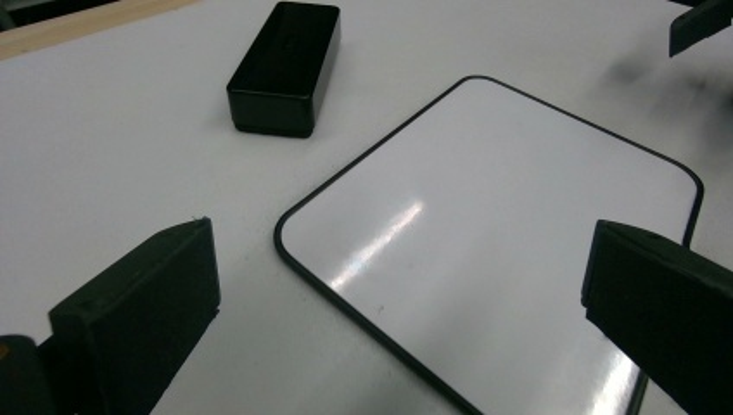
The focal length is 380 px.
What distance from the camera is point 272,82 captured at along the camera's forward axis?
21.7cm

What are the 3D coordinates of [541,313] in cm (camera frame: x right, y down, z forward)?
(7.6, 4.6, 16.2)

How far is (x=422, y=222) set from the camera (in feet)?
0.623

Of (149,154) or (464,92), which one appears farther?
(464,92)

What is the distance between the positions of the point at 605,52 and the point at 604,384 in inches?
11.69

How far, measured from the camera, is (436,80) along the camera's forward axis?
0.282m

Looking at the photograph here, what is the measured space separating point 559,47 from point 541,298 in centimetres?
25.8

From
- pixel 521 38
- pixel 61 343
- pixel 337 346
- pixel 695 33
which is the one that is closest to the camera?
pixel 61 343

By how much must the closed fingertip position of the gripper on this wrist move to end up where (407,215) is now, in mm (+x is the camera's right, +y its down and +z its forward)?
(11, -4, 78)

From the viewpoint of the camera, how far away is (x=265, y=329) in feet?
0.502

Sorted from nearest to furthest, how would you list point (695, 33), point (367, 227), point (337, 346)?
point (337, 346) < point (367, 227) < point (695, 33)

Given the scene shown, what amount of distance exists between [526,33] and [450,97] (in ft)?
0.470

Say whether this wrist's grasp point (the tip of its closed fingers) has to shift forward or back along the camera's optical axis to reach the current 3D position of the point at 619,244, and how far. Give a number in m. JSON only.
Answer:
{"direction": "back", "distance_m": 0.038}

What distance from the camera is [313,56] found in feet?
0.780

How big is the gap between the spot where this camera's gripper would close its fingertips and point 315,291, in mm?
66

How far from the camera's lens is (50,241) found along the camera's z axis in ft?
0.570

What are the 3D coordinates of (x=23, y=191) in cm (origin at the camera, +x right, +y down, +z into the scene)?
(-17.6, -0.9, 19.1)

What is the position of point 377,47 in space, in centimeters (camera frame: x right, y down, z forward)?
(0.9, -13.1, 30.7)

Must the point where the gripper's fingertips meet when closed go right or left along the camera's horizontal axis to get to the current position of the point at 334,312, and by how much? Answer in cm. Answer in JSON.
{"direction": "left", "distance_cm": 2.3}

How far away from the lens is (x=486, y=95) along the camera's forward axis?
0.871 feet

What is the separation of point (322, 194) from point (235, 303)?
69 millimetres

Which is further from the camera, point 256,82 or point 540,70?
point 540,70

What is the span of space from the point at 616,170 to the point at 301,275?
0.639ft

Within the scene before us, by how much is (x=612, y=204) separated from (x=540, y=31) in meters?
0.212

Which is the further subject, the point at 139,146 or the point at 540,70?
the point at 540,70

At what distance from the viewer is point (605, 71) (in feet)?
1.003

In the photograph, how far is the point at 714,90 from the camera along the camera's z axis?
296 mm
